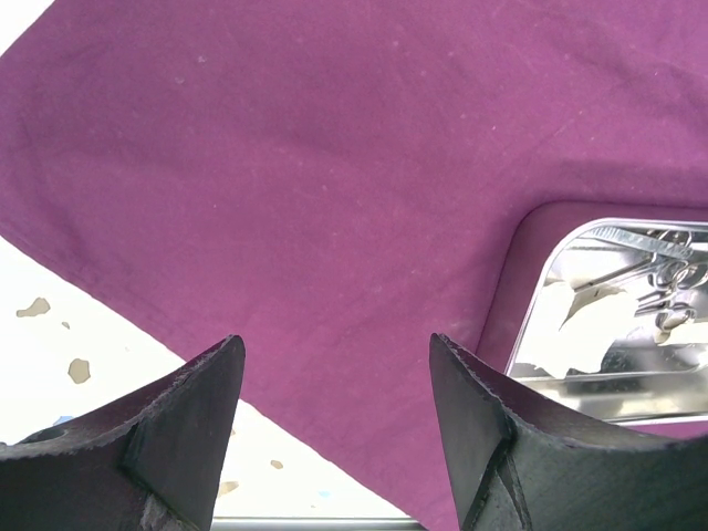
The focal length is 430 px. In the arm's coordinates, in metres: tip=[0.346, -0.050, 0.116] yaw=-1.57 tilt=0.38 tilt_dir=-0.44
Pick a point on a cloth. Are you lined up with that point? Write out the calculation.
Cloth: at (305, 177)
Where the gripper would land: (312, 225)
Offset right in the picture ≈ -0.003 m
Offset up in the picture ≈ 0.027 m
Picture right, in the arm's axes = (cos(yaw), sin(yaw)) = (cos(-1.57), sin(-1.57)) = (0.001, -1.000)
Picture up, in the arm's axes = (-sin(yaw), cos(yaw)) = (1.000, 0.001)
Move = offset right * picture right + offset up * picture up = -0.003 * (0.001, -1.000) + 0.027 * (1.000, 0.001) = (0.027, 0.003) m
New position = tip + move = (0.346, -0.050) + (0.027, 0.003) = (0.373, -0.047) m
Distance to move = sqrt(0.027^2 + 0.003^2) = 0.027 m
Lined up (within 0.02 m)? 0.027 >= 0.02, so no
